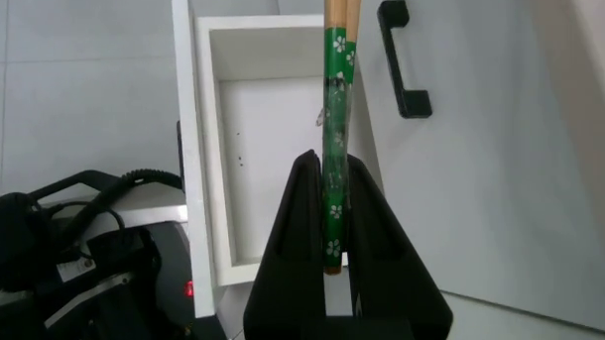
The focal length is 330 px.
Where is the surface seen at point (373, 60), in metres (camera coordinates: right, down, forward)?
(0.073, -0.113, 0.336)

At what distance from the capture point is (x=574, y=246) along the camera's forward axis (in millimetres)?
146

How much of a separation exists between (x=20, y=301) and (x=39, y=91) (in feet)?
2.593

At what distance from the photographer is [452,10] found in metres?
0.212

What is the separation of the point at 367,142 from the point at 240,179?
215 millimetres

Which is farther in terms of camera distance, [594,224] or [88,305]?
[88,305]

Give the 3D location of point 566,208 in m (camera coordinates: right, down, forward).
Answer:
(0.124, 0.018, 0.149)

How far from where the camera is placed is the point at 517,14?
0.164m

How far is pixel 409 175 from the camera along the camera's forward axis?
0.291 m

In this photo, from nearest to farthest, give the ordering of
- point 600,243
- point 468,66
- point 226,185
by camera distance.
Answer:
1. point 600,243
2. point 468,66
3. point 226,185

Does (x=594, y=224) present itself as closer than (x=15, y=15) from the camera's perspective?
Yes

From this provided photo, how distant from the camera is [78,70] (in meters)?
0.891

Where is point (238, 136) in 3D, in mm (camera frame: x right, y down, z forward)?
(-103, -53, 521)

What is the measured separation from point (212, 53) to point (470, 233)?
39.0 centimetres

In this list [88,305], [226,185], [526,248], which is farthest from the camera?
[88,305]

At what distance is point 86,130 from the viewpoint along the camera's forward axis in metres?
0.857

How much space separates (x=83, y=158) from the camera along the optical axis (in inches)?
33.07

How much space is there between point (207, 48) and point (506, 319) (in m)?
0.400

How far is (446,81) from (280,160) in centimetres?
32.5

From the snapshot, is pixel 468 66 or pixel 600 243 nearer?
pixel 600 243

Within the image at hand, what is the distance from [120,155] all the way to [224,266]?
0.659 meters

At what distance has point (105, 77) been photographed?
2.928ft

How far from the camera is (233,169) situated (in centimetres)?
51.1
